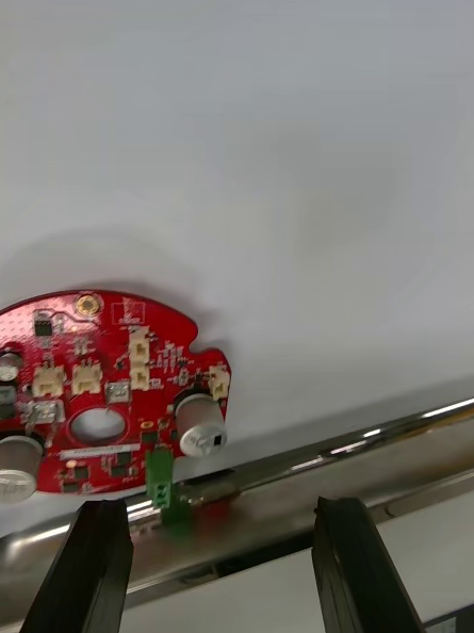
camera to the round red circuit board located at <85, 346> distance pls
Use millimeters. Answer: The round red circuit board located at <85, 346> sits about 127 mm away.
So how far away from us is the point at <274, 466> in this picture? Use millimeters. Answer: Looks like 176 mm.
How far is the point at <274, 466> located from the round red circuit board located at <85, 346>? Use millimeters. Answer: Approximately 95 mm.
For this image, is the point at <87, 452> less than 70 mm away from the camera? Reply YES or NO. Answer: NO.
